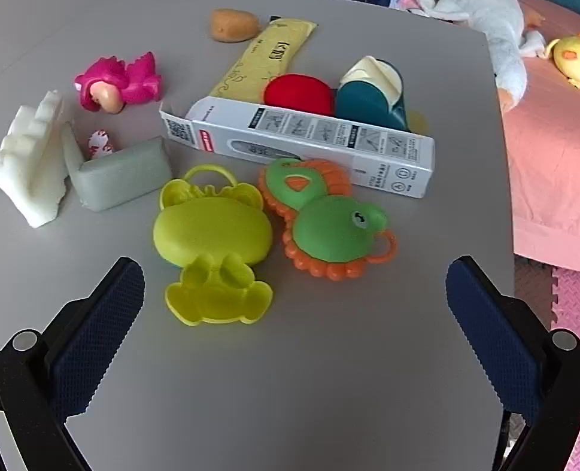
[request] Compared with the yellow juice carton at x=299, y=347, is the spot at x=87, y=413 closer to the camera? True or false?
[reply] Not in the image.
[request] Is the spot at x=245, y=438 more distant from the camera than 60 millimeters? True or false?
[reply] True.
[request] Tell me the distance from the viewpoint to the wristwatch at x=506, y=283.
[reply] No wristwatch visible.
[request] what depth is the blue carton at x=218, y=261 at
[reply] Not in frame.
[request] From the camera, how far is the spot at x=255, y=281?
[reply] Roughly 166 millimeters.
